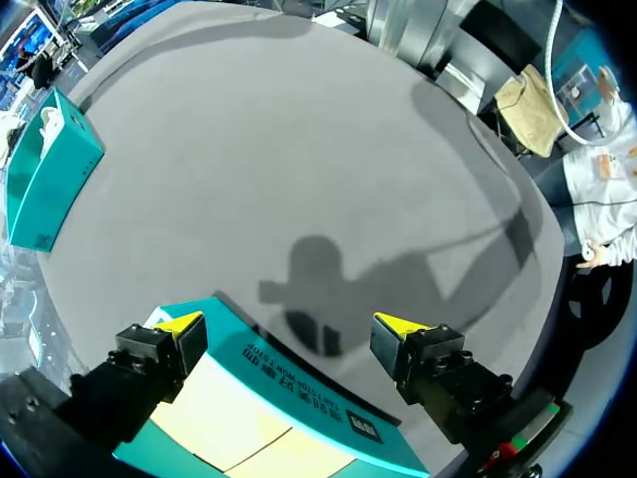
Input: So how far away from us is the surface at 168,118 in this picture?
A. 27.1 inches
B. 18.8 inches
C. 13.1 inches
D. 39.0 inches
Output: C. 13.1 inches
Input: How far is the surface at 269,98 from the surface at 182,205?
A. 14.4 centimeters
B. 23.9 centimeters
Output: B. 23.9 centimeters
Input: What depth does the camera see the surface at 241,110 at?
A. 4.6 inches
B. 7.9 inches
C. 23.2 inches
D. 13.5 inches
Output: D. 13.5 inches
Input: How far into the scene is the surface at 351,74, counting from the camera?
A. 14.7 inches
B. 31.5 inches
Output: A. 14.7 inches
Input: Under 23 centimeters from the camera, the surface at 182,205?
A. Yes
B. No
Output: B. No
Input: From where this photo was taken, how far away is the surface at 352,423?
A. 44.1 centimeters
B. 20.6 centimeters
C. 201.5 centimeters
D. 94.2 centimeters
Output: B. 20.6 centimeters
